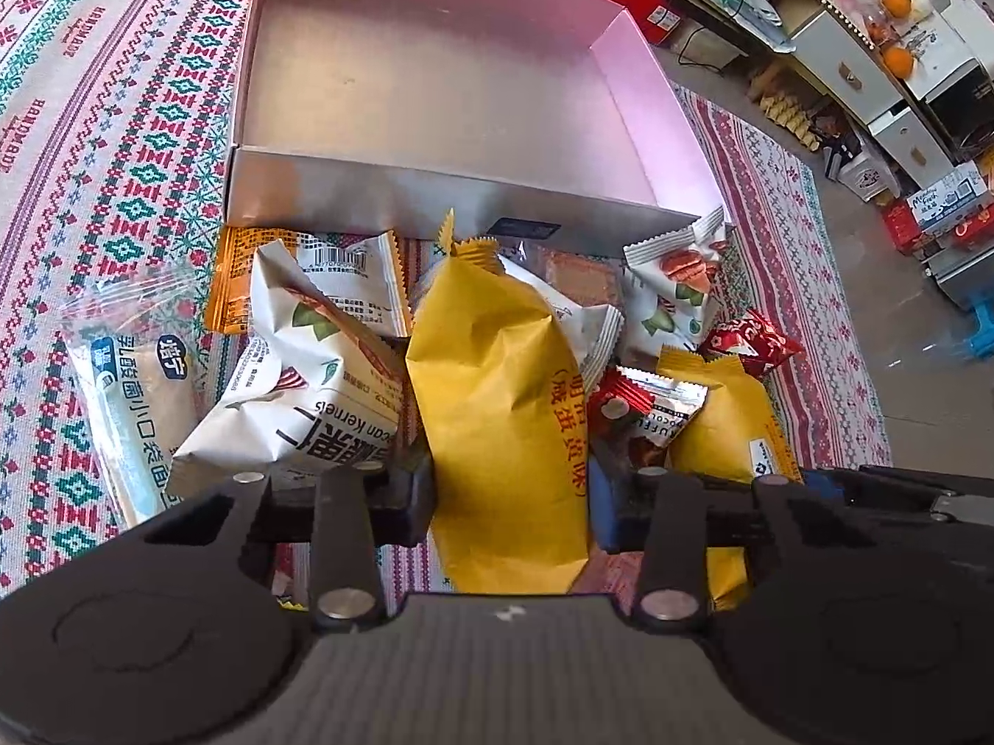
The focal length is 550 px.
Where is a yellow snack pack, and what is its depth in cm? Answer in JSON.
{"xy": [501, 404], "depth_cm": 12.6}
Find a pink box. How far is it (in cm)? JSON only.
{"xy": [439, 58], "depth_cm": 29.1}
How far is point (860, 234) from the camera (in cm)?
154.7
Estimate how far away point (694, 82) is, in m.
1.243
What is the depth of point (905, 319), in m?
1.547
